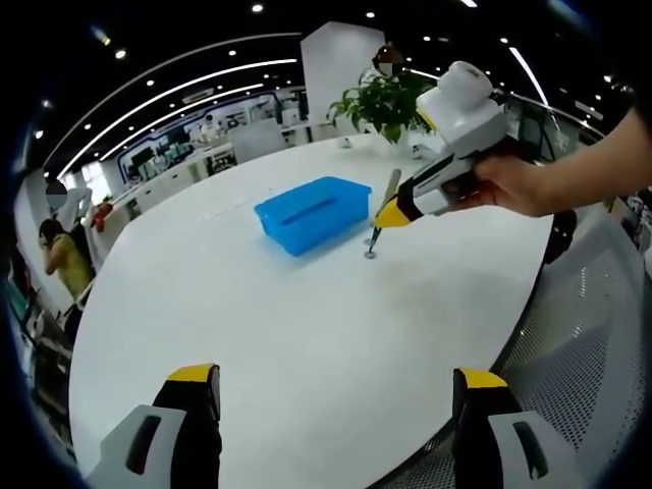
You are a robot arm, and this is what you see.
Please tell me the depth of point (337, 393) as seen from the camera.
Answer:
about 161 millimetres
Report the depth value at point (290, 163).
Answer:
about 733 millimetres
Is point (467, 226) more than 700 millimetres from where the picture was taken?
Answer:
no
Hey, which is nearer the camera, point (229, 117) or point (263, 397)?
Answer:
point (263, 397)
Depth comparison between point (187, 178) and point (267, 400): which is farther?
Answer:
point (187, 178)
